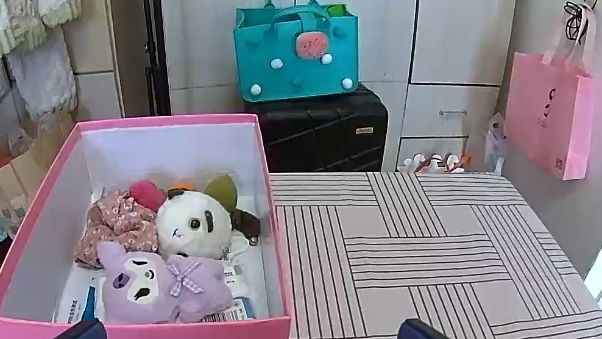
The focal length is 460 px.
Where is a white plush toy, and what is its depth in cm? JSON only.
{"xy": [192, 222], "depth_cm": 41.0}
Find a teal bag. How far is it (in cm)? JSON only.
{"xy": [297, 51], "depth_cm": 99.0}
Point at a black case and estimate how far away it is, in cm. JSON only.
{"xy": [341, 131], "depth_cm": 108.9}
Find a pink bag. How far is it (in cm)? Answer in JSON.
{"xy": [551, 89], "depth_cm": 93.4}
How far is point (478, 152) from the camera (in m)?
1.341
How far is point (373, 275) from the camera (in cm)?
44.5
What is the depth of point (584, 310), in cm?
38.6
